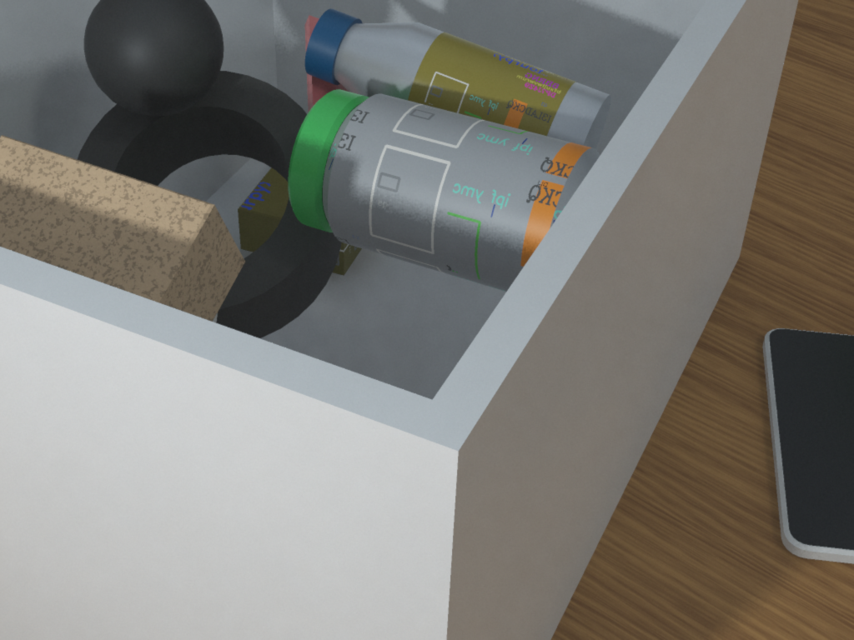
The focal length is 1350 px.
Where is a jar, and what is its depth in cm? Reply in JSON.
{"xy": [431, 184], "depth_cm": 49.5}
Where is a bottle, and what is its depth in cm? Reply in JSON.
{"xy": [453, 77], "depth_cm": 55.1}
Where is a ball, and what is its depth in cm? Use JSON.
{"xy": [153, 52], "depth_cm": 53.2}
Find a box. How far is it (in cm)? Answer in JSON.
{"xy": [115, 229], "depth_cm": 42.7}
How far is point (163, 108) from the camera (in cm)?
55.1
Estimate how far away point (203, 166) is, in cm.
75.5
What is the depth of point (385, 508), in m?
0.357
